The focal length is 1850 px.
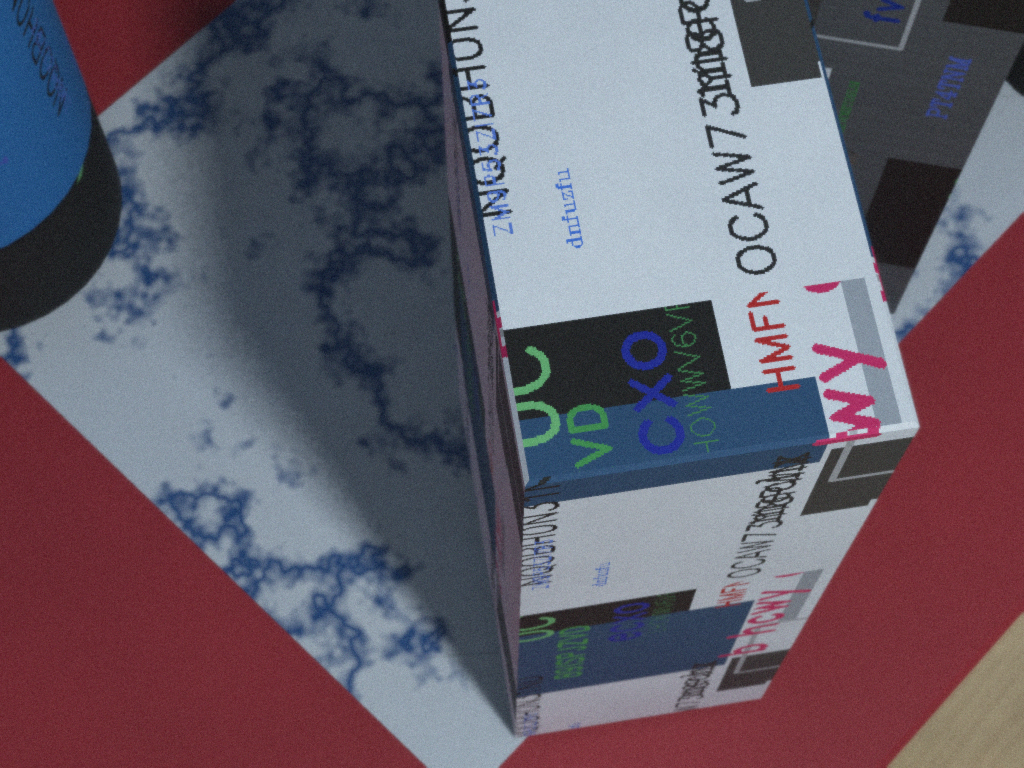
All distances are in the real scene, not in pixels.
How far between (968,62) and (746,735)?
0.173 metres

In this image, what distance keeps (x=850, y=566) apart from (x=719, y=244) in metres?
0.197

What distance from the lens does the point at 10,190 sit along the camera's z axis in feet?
1.442

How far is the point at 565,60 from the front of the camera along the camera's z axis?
1.012 feet

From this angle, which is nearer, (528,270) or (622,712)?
(528,270)

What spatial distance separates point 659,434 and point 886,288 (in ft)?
0.712

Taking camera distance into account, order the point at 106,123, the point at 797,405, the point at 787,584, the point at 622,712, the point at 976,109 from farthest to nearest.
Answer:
the point at 106,123
the point at 622,712
the point at 976,109
the point at 787,584
the point at 797,405

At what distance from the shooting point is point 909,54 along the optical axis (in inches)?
15.19

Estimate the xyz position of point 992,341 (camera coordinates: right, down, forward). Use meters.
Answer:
(0.129, -0.011, 0.497)

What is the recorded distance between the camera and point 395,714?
1.496 ft

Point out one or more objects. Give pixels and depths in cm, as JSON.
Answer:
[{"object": "box", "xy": [659, 343], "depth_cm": 28.9}]

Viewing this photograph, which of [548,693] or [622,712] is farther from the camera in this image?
[622,712]

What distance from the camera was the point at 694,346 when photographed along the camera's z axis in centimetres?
28.9

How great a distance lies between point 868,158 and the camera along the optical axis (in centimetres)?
42.7

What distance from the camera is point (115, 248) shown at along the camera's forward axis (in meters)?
0.504

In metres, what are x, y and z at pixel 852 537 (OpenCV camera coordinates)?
(0.062, 0.028, 0.336)

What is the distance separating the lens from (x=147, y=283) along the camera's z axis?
1.641 ft

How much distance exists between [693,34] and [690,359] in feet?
0.194
